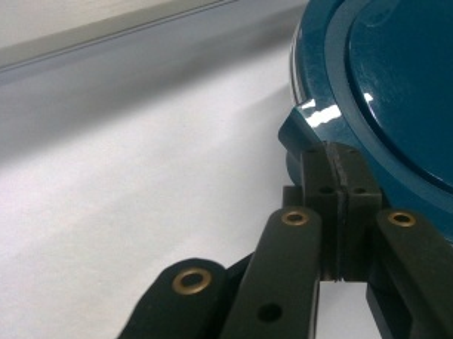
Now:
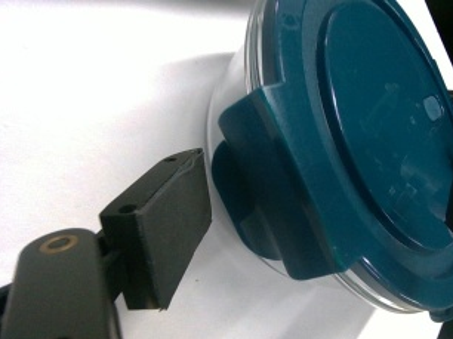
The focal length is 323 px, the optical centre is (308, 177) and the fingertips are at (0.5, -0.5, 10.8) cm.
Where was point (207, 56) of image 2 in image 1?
[281, 90]
